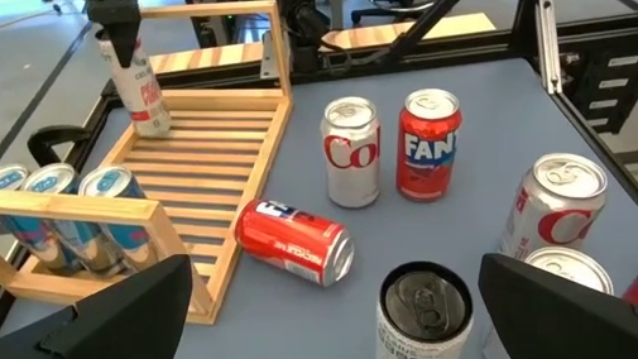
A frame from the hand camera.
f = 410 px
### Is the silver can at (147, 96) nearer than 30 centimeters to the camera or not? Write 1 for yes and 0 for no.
0

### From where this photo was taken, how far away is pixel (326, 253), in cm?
37.2

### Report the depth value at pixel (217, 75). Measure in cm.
70.4

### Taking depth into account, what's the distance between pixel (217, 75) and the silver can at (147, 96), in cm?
17.1

